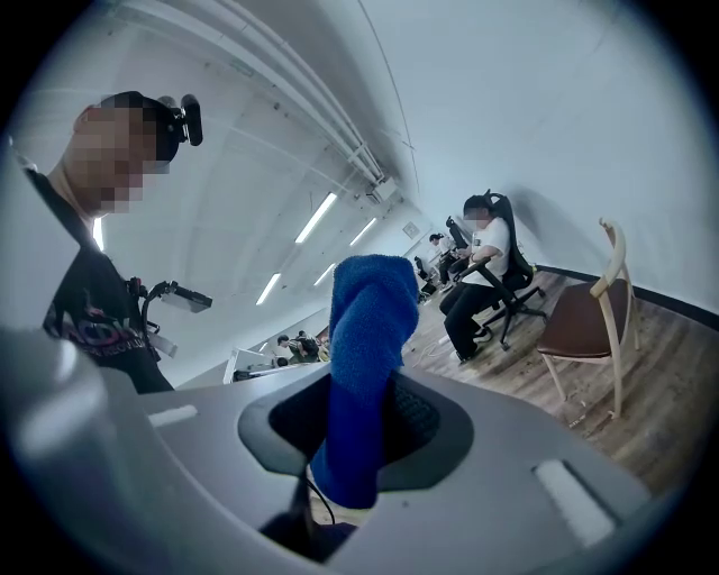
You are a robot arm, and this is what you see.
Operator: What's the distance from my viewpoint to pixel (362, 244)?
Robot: 556.2 cm
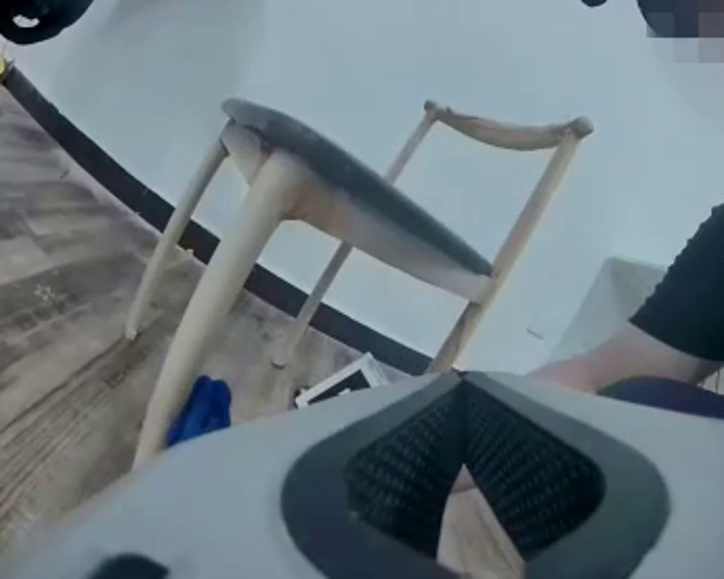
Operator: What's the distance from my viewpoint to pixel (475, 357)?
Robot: 108.8 cm
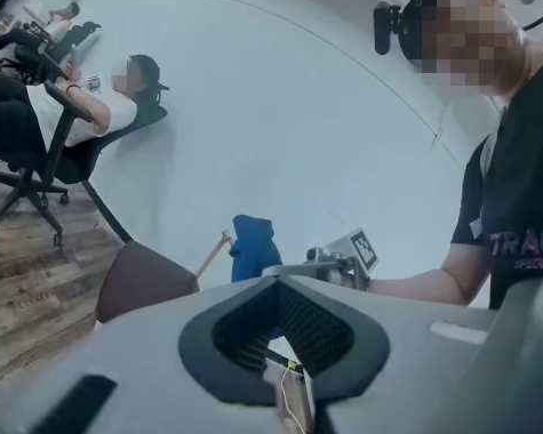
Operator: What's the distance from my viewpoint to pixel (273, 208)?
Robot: 102.5 cm
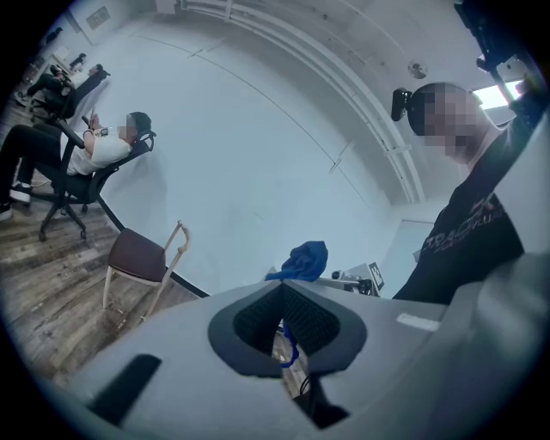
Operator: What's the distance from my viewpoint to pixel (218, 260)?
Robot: 118.9 cm
